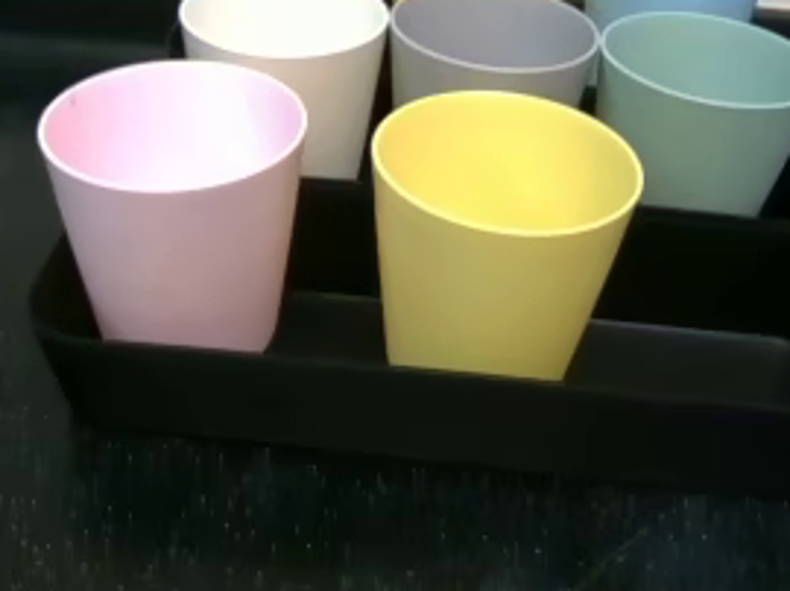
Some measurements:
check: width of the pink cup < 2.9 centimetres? No
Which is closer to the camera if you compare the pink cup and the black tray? The pink cup
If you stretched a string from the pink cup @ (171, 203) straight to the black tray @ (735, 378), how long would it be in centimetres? 19.8 centimetres
